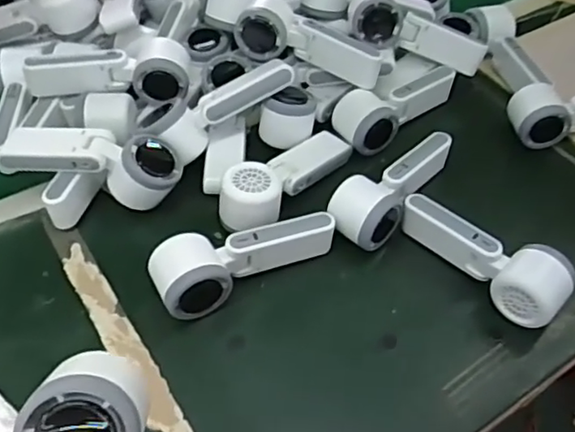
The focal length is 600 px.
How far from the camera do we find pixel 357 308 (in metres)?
0.539

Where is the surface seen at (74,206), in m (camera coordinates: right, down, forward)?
(-0.205, -0.009, 0.596)

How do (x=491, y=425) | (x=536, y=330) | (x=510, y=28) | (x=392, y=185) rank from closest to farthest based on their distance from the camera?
(x=491, y=425)
(x=536, y=330)
(x=392, y=185)
(x=510, y=28)

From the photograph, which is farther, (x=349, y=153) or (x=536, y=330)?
(x=349, y=153)

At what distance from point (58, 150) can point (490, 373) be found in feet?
1.430

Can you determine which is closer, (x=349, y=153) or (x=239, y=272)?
(x=239, y=272)

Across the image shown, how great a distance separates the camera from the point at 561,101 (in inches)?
25.94

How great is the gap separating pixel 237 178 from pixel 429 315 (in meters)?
0.217

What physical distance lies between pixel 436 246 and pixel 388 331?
103mm

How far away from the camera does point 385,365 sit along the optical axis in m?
0.505

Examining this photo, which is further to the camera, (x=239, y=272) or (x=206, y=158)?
(x=206, y=158)

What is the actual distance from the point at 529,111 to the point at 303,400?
39.7 centimetres

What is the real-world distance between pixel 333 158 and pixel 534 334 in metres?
0.261

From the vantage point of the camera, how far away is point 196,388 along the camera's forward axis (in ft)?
1.617

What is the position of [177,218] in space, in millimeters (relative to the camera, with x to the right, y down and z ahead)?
(-109, 2, 607)

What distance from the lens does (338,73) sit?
66.5 centimetres

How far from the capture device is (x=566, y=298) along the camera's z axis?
50.1cm

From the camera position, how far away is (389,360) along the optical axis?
0.509 meters

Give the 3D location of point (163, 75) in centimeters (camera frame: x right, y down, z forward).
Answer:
(-13.2, -15.0, 65.5)

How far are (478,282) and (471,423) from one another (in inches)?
5.31

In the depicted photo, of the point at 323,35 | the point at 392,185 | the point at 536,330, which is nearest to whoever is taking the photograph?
the point at 536,330

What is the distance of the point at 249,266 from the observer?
1.794 ft

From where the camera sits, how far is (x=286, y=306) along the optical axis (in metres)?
0.541
